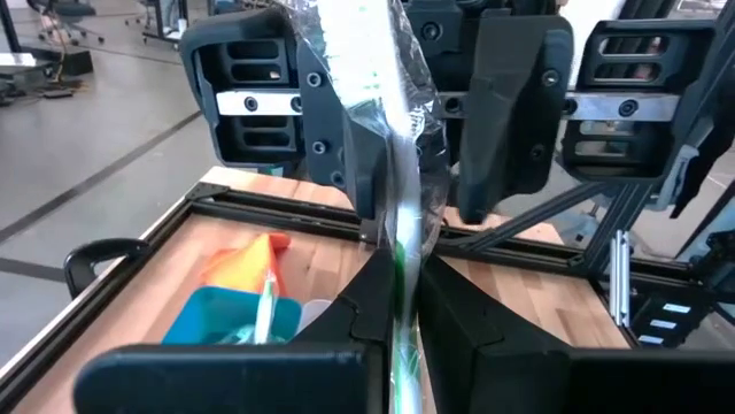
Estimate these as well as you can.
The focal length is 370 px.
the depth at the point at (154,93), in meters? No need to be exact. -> About 3.71 meters.
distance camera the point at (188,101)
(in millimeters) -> About 3704 millimeters.
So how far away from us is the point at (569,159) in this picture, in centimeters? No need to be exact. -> About 15 centimeters.
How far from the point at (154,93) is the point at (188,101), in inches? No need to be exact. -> About 14 inches.
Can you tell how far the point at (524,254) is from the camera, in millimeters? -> About 683 millimeters.
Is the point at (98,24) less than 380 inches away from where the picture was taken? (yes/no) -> Yes.
